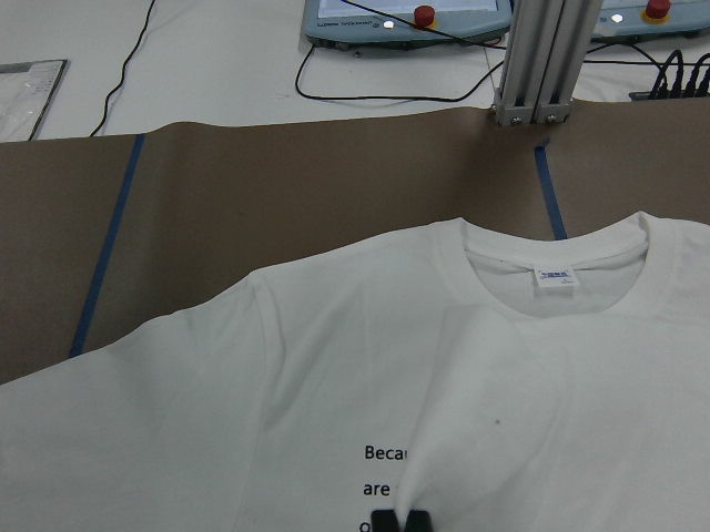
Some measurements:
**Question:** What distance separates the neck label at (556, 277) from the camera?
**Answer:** 405 millimetres or so.

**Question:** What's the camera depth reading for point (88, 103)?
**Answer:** Its depth is about 741 millimetres.

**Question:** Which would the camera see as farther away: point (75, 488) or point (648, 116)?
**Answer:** Point (648, 116) is farther.

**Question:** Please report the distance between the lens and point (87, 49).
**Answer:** Somewhere near 814 millimetres.

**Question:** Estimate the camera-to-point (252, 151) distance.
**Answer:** The camera is 514 millimetres from point (252, 151).

